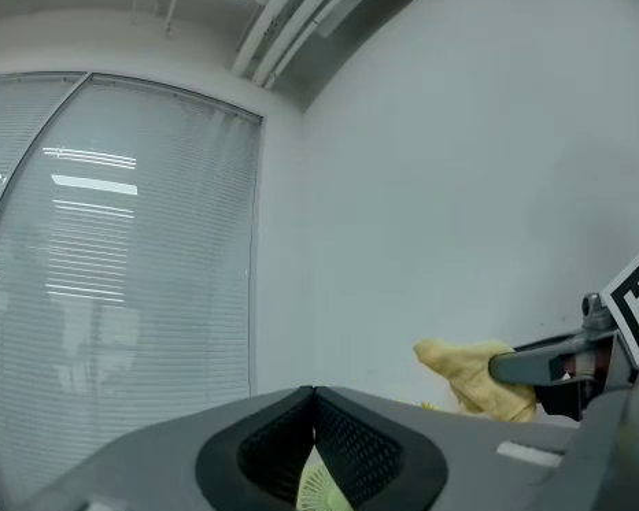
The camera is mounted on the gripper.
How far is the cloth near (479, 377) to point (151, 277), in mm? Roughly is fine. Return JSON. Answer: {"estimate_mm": 839}
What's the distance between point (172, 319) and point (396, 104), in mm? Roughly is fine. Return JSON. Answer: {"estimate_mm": 1149}
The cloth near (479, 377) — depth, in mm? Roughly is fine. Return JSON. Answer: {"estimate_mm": 161}
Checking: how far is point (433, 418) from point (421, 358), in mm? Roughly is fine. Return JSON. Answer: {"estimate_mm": 185}
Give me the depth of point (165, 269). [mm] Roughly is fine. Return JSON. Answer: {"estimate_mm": 609}
